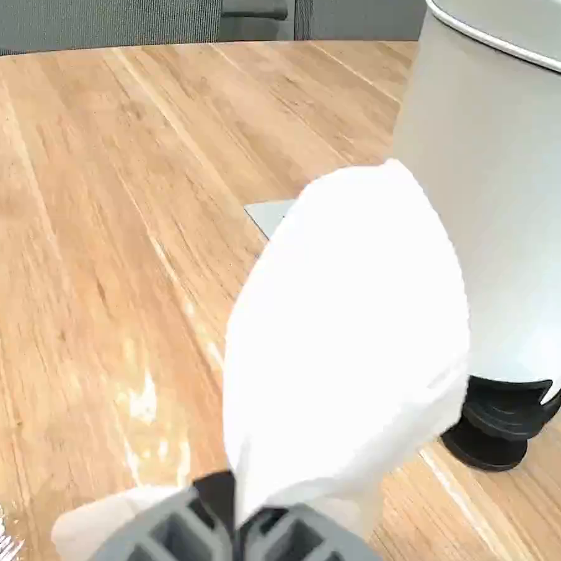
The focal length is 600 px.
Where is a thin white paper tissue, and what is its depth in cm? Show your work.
Position in the image: (346, 364)
Edges: (226, 334), (468, 357)
Span in pixels = sqrt((468 - 226)**2 + (357 - 334)**2) = 243 px
True span ~ 5.1 cm
Depth = focal length * true span / span in pixels = 600 * 5.1 / 243 = 12.6 cm
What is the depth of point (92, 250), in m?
0.503
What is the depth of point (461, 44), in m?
0.284
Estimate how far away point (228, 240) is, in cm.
53.6
